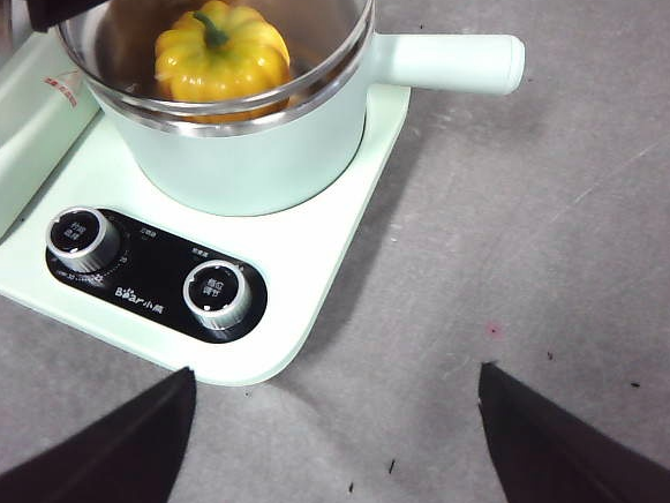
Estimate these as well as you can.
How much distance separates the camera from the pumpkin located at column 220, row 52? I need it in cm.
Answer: Somewhere near 30.4 centimeters.
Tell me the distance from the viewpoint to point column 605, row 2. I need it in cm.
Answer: Close to 47.3 centimeters.
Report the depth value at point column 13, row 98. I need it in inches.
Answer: Estimated at 11.9 inches.
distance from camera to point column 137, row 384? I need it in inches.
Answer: Around 12.9 inches.
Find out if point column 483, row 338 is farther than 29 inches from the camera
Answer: no
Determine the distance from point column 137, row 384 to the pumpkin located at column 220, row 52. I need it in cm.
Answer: ~20.9 centimeters
